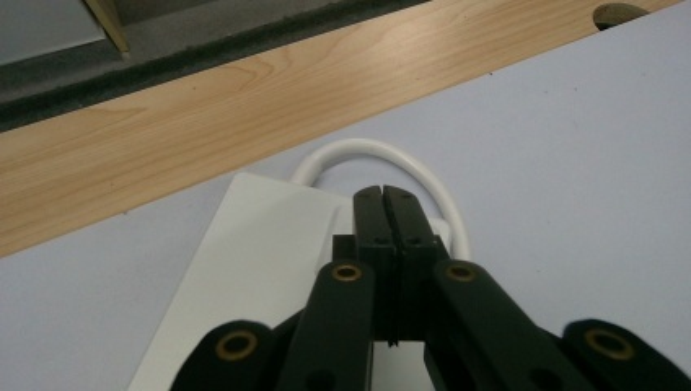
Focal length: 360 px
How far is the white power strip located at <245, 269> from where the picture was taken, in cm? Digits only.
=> 12.0
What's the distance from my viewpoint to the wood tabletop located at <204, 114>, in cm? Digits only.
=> 21.2
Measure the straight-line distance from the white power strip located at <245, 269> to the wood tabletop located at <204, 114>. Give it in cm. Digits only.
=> 12.9
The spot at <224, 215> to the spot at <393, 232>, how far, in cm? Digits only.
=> 7.2
